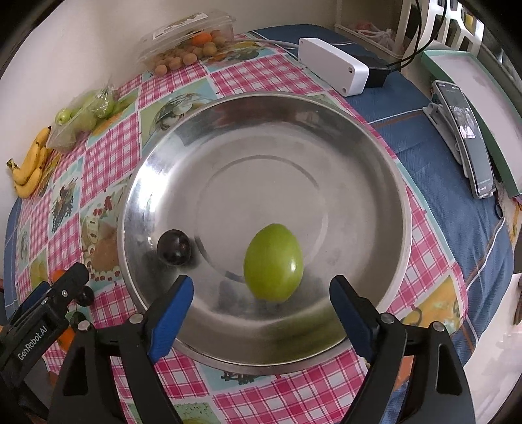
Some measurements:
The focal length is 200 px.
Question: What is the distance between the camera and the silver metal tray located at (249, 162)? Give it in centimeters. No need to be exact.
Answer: About 18 cm.

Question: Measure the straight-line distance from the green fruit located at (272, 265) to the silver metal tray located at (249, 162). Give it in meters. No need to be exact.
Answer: About 0.10 m.

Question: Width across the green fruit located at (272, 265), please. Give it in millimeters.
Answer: About 38 mm.

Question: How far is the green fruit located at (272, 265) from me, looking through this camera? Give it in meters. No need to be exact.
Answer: About 0.12 m.

